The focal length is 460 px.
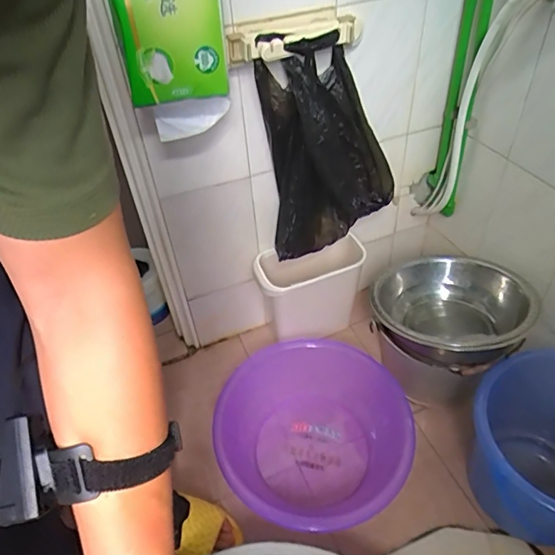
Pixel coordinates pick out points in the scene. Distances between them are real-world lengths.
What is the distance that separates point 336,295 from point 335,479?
1.422 ft

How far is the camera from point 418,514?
0.98m

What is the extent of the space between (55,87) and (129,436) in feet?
0.68

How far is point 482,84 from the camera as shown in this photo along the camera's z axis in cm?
95.8

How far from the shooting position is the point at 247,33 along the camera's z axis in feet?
2.58

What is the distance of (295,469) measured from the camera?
1070mm

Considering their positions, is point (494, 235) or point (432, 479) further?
point (494, 235)

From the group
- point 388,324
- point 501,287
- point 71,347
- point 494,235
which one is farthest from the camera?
point 494,235

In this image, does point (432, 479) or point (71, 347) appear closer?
point (71, 347)

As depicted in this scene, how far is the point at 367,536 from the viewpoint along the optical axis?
3.167 feet

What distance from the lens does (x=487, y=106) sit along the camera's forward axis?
1.00m

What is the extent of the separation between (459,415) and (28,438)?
99.3 cm

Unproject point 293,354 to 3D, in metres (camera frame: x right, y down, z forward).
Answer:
(0.041, 0.200, 1.203)

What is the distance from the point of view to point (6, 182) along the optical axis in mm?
232

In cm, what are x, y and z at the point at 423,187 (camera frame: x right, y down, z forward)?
(39.4, -24.4, 125.9)

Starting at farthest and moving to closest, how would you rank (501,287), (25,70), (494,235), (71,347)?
(494,235), (501,287), (71,347), (25,70)

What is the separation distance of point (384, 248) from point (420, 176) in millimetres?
226

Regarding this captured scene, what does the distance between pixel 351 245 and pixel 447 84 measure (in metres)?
0.42

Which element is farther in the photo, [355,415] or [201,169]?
[355,415]

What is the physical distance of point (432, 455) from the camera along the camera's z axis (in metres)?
1.07

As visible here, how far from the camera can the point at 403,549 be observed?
93.8 cm

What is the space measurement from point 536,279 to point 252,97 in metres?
0.74

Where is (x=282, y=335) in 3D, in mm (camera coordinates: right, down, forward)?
(12, 152, 1215)
